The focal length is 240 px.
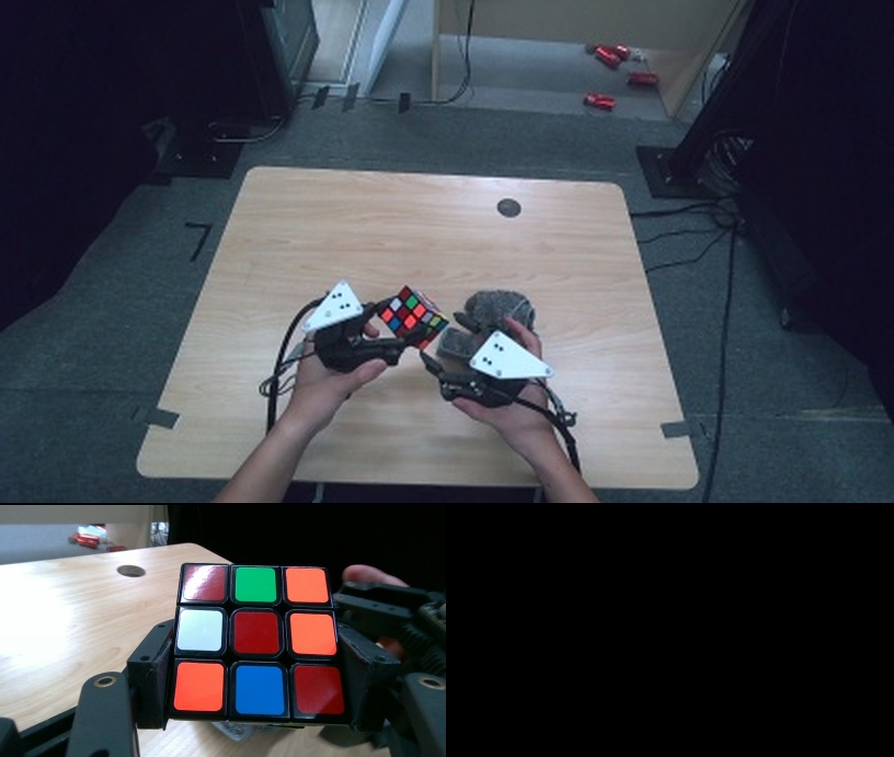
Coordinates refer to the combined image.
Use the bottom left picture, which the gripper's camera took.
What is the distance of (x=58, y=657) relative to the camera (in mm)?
249

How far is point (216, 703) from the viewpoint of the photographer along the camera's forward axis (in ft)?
0.263

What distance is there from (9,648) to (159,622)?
0.533ft

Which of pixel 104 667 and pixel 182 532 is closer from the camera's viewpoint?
pixel 104 667

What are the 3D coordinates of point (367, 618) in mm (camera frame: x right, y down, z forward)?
(94, -8, 153)

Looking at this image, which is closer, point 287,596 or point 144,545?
point 287,596

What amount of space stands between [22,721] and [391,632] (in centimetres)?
28.6

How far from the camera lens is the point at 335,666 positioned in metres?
0.080

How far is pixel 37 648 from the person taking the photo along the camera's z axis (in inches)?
9.90

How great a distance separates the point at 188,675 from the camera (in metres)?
0.083

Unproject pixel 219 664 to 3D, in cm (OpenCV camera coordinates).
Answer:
(-0.1, 1.2, 8.4)

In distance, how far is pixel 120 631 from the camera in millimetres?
303

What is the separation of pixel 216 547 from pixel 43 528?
5.069 ft

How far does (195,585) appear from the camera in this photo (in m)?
0.097

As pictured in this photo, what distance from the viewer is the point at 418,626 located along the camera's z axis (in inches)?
5.81

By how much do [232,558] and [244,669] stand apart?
1335 mm

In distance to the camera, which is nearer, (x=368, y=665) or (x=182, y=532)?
(x=368, y=665)
